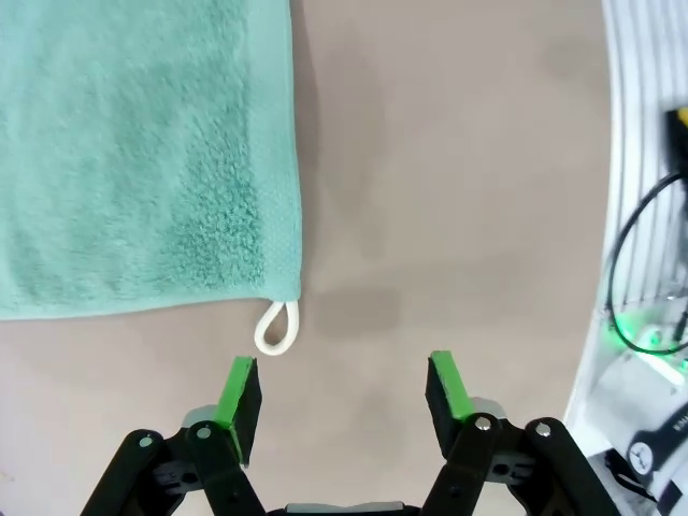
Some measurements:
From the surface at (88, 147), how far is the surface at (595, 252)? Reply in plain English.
It comes to 25.8 centimeters.
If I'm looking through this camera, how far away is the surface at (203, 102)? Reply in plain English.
Looks like 14.3 centimeters.
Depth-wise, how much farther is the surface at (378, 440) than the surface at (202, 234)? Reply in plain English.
Estimated 5.3 centimeters.
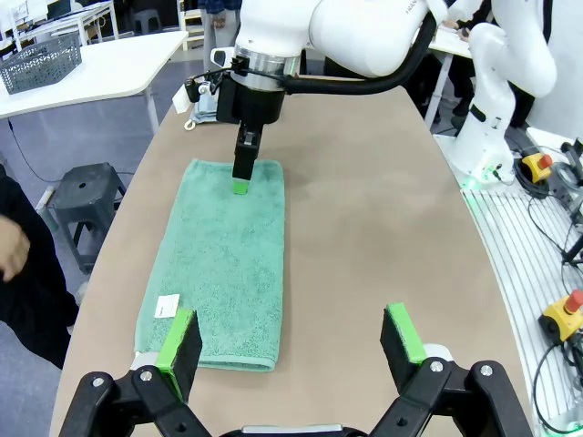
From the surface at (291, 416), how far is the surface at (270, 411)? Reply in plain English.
It comes to 2.4 centimeters.
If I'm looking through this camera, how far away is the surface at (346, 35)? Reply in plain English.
Looks like 32.4 centimeters.
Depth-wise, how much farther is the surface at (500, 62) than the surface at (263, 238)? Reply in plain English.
Estimated 11.1 centimeters.
